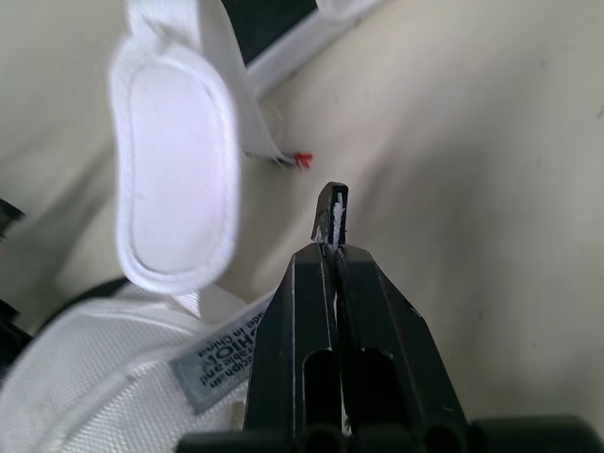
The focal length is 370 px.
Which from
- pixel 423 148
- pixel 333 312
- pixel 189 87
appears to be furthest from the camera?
pixel 423 148

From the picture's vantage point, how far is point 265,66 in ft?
0.631

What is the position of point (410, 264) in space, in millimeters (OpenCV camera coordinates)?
(40, 14, 139)

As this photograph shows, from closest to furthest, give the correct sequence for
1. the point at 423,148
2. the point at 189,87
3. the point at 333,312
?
1. the point at 333,312
2. the point at 189,87
3. the point at 423,148

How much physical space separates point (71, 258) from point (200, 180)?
0.133 meters

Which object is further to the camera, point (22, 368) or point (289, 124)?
point (289, 124)

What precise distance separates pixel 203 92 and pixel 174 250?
0.050 meters

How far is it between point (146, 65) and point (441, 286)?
0.399 feet

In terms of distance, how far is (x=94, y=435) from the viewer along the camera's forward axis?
0.090m

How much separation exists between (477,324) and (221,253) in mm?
87

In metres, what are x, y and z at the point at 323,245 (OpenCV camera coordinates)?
(0.005, 0.004, 0.098)

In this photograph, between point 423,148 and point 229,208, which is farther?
point 423,148

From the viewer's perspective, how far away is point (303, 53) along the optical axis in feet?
0.650

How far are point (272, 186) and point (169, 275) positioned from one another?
7.6 centimetres

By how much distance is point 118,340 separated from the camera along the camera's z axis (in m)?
0.121

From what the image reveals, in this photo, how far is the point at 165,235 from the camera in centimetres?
11.8

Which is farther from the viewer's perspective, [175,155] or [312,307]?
[175,155]

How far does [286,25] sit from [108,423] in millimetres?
191

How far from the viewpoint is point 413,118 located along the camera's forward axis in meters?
0.167

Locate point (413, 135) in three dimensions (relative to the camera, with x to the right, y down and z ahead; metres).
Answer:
(0.049, -0.041, 0.163)

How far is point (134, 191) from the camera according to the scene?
0.394ft

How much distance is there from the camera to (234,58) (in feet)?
0.426

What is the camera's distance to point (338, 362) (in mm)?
64
